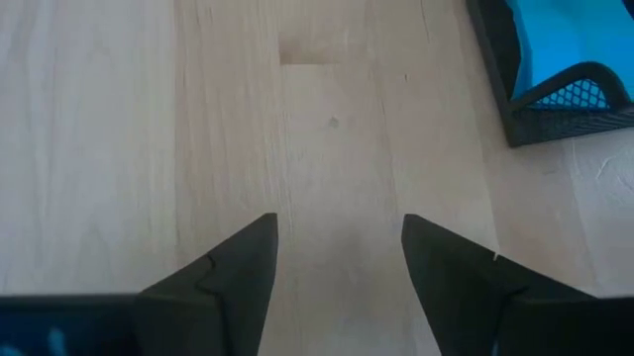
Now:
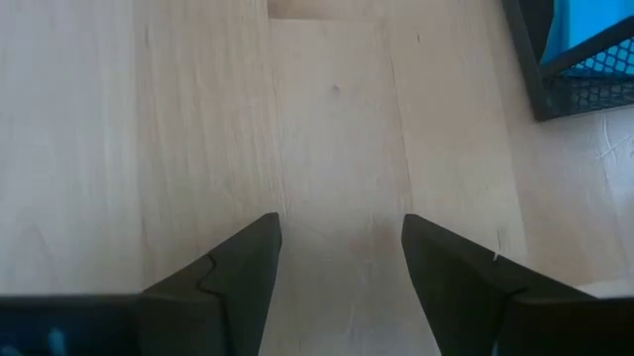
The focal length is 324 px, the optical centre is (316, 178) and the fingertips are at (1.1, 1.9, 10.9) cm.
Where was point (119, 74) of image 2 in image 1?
[162, 109]
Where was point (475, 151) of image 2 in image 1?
[454, 173]
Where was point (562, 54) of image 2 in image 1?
[527, 91]
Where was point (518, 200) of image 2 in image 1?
[493, 216]
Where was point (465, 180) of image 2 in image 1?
[445, 198]
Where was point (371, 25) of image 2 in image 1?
[365, 66]
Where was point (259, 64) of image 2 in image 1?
[271, 101]
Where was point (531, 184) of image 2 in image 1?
[505, 202]
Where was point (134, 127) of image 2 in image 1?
[172, 151]
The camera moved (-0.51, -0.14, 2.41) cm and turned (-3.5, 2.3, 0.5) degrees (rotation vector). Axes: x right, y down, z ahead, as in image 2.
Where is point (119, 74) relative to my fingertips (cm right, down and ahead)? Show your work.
In image 1: (162, 109)
Lens distortion: small
With the camera's turn undone = (162, 109) rotated by (3.5, -2.3, -0.5) degrees = (143, 88)
Shift in x = 143 − 119 = 24 px
Pixels from centre = 143 − 316 = -173 px
Depth = (focal length × move right − pixels from centre × move ahead) ÷ shift = (324 × (-0.51) − (-173) × 2.41) ÷ 24 = (-165.24 − (-416.93)) ÷ 24 = 251.69 ÷ 24 = 10.5 cm
Right of the camera = (x − centre x) × depth ÷ focal length = (119 − 316) × 10.5 ÷ 324 = -6.4 cm
Down from the camera = (y − centre y) × depth ÷ focal length = (74 − 178) × 10.5 ÷ 324 = -3.4 cm
From the fingertips = (right, down, depth) − fingertips = (-6.4, -3.4, 10.5) − (1.1, 1.9, 10.9) = (-7.5, -5.3, -0.4) cm
Would the fingertips close on that exact spot? no
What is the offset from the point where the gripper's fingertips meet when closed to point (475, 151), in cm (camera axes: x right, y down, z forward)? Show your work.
In image 1: (454, 173)
Lens distortion: small
With the camera's turn undone = (454, 173) rotated by (3.5, -2.3, -0.5) degrees = (439, 152)
Shift in x = 439 − 475 = -36 px
Pixels from centre = 439 − 316 = 123 px
Depth = (focal length × move right − pixels from centre × move ahead) ÷ shift = (324 × (-0.51) − 123 × 2.41) ÷ (-36) = (-165.24 − 296.43) ÷ (-36) = -461.67 ÷ (-36) = 12.8 cm
Right of the camera = (x − centre x) × depth ÷ focal length = (475 − 316) × 12.8 ÷ 324 = 6.3 cm
Down from the camera = (y − centre y) × depth ÷ focal length = (151 − 178) × 12.8 ÷ 324 = -1.1 cm
From the fingertips = (right, down, depth) − fingertips = (6.3, -1.1, 12.8) − (1.1, 1.9, 10.9) = (5.2, -3.0, 1.9) cm
Would the fingertips close on that exact spot? no
